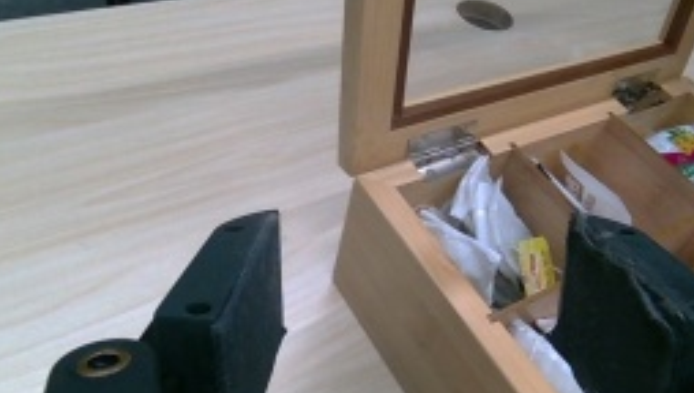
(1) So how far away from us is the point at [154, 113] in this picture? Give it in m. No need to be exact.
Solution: 0.36 metres.
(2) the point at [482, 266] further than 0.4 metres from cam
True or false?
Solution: False.
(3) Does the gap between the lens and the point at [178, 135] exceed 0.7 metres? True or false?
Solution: False.
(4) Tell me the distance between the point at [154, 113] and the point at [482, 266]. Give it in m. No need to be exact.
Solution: 0.23 metres.
